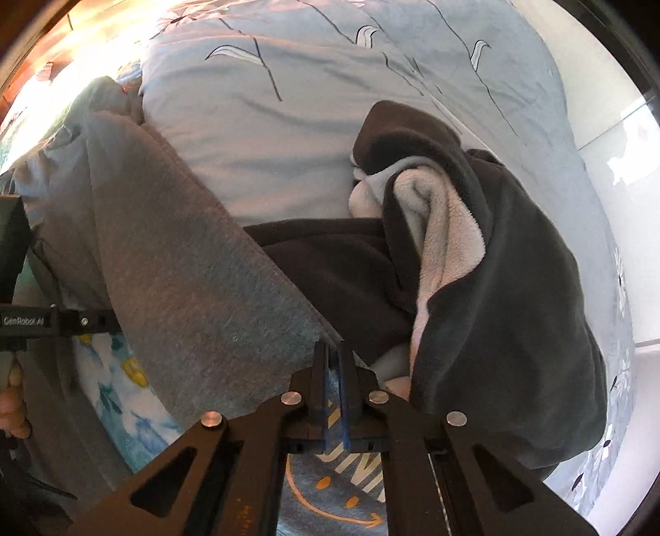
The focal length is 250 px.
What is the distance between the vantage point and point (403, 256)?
14.0 centimetres

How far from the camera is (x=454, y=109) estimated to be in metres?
0.26

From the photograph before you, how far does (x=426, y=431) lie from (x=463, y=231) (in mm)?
97

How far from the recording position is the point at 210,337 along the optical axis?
4.59 inches

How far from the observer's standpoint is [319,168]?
172mm

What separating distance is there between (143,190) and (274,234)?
0.10 m

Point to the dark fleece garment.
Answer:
(495, 268)

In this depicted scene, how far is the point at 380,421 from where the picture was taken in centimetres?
7.0

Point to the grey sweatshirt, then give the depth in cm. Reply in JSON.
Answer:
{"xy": [173, 255], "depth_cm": 12.5}

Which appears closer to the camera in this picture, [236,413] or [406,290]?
[236,413]

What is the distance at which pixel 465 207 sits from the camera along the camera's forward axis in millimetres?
116

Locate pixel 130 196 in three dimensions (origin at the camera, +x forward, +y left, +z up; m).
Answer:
(0.130, 0.141, 0.061)

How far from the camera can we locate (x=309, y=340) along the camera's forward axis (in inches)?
4.73

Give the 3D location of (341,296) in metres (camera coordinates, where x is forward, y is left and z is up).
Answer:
(0.143, -0.007, -0.008)

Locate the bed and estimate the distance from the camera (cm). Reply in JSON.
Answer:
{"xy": [288, 136], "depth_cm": 17.3}

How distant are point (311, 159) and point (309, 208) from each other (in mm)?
43

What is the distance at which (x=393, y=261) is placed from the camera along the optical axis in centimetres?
14.5

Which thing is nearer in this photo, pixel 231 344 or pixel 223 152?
pixel 231 344

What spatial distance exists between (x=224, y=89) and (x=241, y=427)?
252mm
